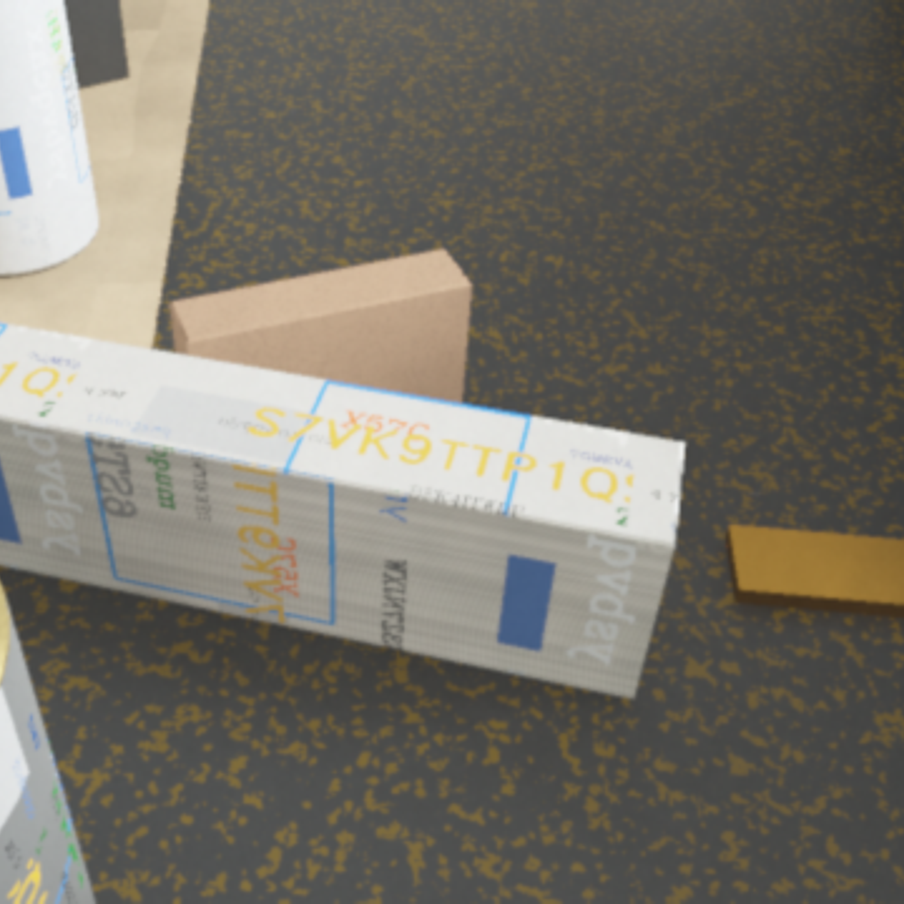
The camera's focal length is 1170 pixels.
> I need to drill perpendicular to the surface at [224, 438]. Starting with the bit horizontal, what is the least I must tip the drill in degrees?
90 deg.
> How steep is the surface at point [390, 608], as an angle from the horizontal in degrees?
90 deg.
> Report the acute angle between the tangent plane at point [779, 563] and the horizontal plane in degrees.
0 deg.
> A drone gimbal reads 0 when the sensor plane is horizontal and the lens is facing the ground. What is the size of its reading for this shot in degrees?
48 deg.
